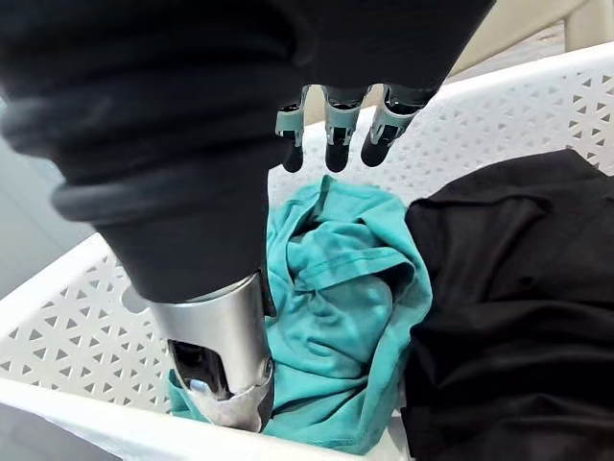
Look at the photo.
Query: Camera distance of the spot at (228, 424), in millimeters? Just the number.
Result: 84
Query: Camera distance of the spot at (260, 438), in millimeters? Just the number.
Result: 83
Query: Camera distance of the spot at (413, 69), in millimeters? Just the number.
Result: 74
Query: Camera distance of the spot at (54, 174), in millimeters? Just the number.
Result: 368
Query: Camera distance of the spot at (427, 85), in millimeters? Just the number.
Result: 81
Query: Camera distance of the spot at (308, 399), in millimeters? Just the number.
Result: 167
